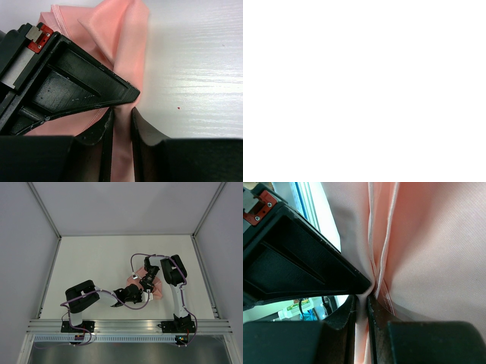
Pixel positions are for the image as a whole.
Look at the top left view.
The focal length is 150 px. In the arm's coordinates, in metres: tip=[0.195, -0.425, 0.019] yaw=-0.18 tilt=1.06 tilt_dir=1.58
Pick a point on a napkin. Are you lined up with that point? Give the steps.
Napkin: at (127, 45)
Going straight down, the gripper lands at: (121, 110)
Offset right in the image ≈ 0.010 m
Offset up in the image ≈ 0.062 m
Image right, in the arm's axes = (cos(yaw), sin(yaw)) = (cos(-0.18), sin(-0.18)) = (0.984, -0.179)
Image up, in the arm's axes = (-sin(yaw), cos(yaw)) = (0.179, 0.984)
Move = offset right * image right + offset up * image up = 0.010 * (0.984, -0.179) + 0.062 * (0.179, 0.984) = (0.021, 0.059) m
Target = tip + move = (0.195, -0.425) + (0.021, 0.059) = (0.216, -0.366) m
Distance to move = sqrt(0.021^2 + 0.059^2) = 0.063 m
Lined up (within 0.02 m)? 0.063 >= 0.02, so no
